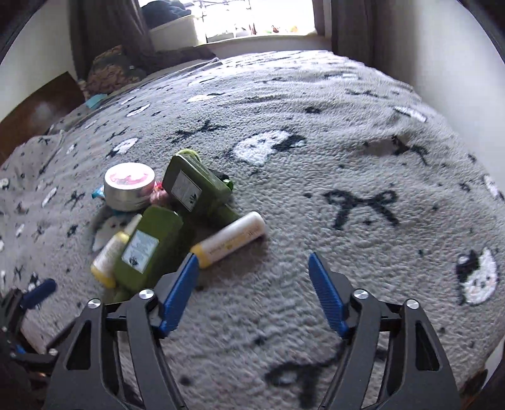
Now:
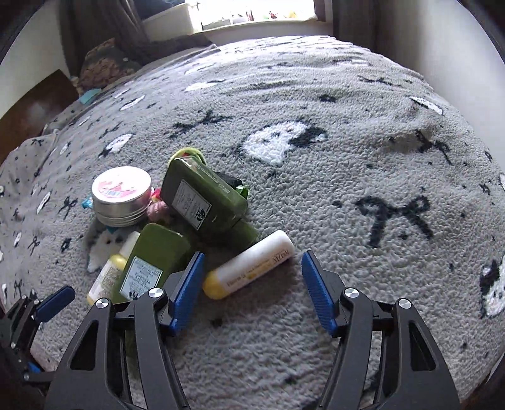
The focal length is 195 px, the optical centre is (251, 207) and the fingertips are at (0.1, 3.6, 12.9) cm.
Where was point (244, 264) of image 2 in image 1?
[224, 237]
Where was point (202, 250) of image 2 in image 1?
[192, 227]
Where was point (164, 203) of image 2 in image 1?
[165, 192]
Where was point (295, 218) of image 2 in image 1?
[270, 205]
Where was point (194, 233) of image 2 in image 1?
[187, 214]
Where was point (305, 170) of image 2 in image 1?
[283, 169]
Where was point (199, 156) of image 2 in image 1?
[196, 156]
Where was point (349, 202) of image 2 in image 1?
[318, 194]
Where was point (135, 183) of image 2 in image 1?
[142, 175]
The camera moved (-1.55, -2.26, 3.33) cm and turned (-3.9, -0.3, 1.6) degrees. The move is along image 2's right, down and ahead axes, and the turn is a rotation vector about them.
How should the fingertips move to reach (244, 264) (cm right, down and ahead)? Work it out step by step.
Match in image 1: (224, 237)
Lens distortion: small
Corrected for the turn = (224, 237) rotated by (3.9, 0.3, -1.6) degrees = (226, 224)
Shift in y = 224 − 264 = -40 px
Pixels from centre = 224 − 207 = 17 px
Depth = (focal length × move down − pixels from centre × move ahead) ÷ shift = (195 × (-2.26) − 17 × 3.33) ÷ (-40) = (-440.7 − 56.61) ÷ (-40) = -497.31 ÷ (-40) = 12.4 cm
Right of the camera ≈ -0.4 cm
Down from the camera ≈ 3.8 cm
Offset = (right, down, depth) − fingertips = (-0.4, 3.8, 12.4) − (0.1, 3.6, 12.9) = (-0.5, 0.2, -0.5) cm
Between the fingers? yes
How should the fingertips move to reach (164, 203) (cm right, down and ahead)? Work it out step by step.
Match in image 1: (165, 192)
Lens distortion: small
Corrected for the turn = (165, 192) rotated by (3.9, 0.3, -1.6) degrees = (165, 181)
Shift in y = 181 − 203 = -22 px
Pixels from centre = 181 − 207 = -26 px
Depth = (focal length × move down − pixels from centre × move ahead) ÷ shift = (195 × (-2.26) − (-26) × 3.33) ÷ (-22) = (-440.7 − (-86.58)) ÷ (-22) = -354.12 ÷ (-22) = 16.1 cm
Right of the camera ≈ -7.7 cm
Down from the camera ≈ -0.3 cm
Offset = (right, down, depth) − fingertips = (-7.7, -0.3, 16.1) − (0.1, 3.6, 12.9) = (-7.8, -3.9, 3.2) cm
Between the fingers? no
